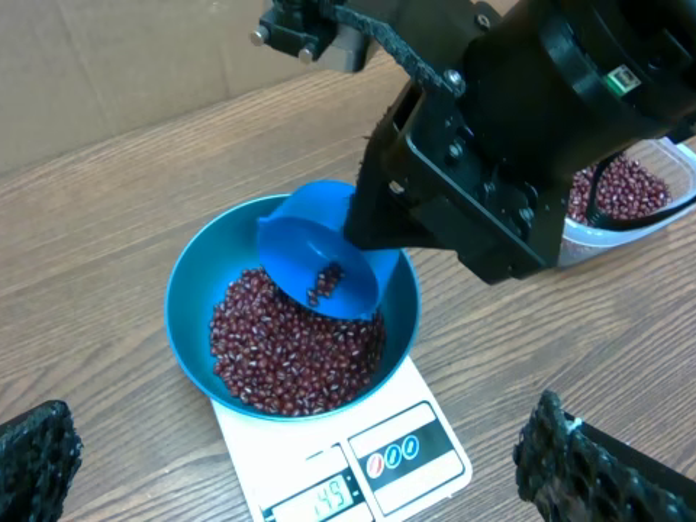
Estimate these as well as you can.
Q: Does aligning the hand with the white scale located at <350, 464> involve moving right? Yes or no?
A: Yes
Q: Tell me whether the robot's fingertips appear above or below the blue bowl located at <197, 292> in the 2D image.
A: Below
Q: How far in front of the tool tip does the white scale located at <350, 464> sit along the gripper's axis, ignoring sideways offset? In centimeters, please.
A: 16.4 centimeters
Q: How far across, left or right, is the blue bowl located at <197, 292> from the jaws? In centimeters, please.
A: Left 8.1 centimeters
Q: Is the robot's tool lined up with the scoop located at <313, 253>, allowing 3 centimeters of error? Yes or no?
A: No
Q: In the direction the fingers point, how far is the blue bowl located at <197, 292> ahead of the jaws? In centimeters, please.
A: 23.4 centimeters
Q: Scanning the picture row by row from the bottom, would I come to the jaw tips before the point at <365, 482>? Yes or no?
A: No
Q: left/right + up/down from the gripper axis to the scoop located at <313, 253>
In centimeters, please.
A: Right 0.5 centimeters, down 5.4 centimeters
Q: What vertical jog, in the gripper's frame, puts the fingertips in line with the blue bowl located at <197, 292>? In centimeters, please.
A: Down 10.2 centimeters
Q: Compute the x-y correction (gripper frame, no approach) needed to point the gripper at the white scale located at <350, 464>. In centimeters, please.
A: Right 3.1 centimeters, down 20.1 centimeters
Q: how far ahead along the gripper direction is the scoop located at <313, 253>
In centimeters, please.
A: 20.1 centimeters
